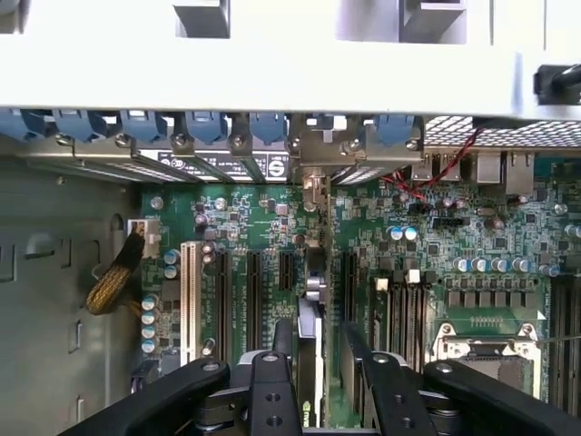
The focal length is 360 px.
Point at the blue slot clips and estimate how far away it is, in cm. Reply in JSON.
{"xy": [209, 122], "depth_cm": 11.1}
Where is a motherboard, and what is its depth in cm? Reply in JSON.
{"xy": [436, 245], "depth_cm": 23.7}
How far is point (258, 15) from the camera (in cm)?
24.7
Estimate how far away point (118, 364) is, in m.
0.217
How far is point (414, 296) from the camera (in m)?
0.235
